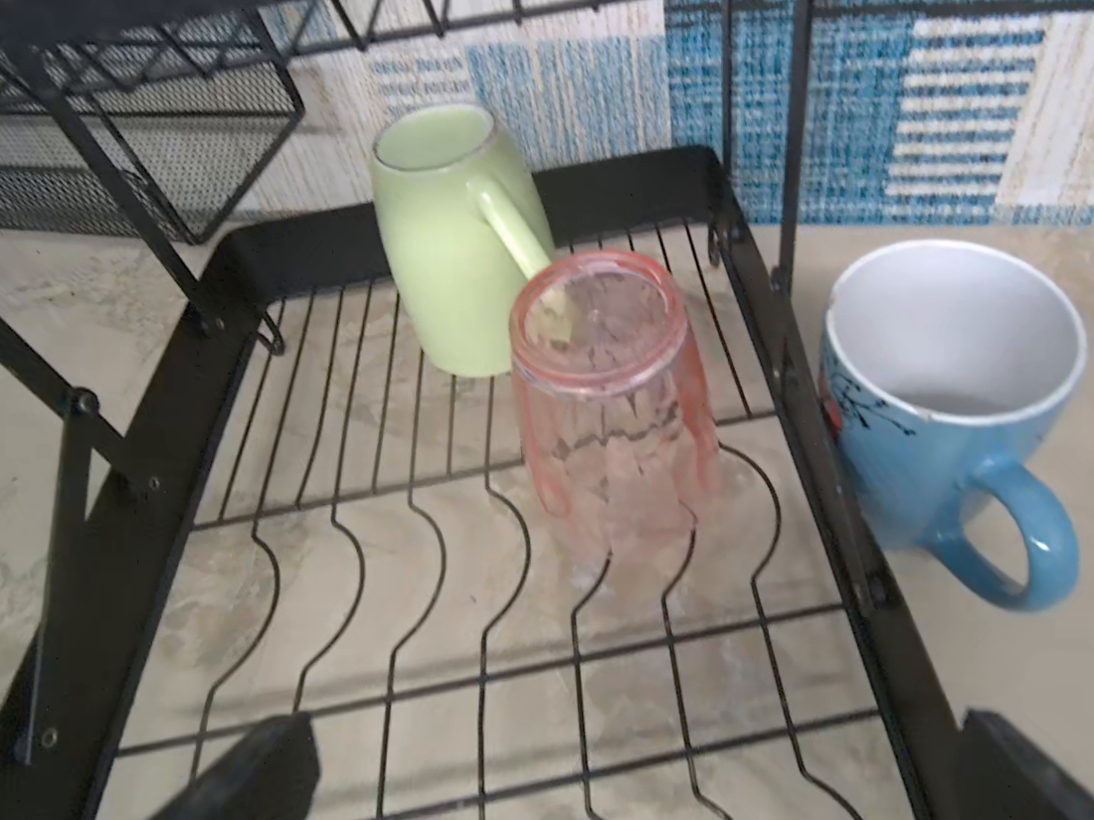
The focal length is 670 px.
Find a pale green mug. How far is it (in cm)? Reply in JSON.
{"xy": [458, 206], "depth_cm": 28.7}
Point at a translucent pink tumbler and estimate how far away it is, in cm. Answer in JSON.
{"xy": [612, 384], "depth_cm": 22.3}
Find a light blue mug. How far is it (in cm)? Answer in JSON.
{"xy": [956, 334], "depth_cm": 26.4}
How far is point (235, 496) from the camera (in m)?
0.335
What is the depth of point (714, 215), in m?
0.394
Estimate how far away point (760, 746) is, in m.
0.242
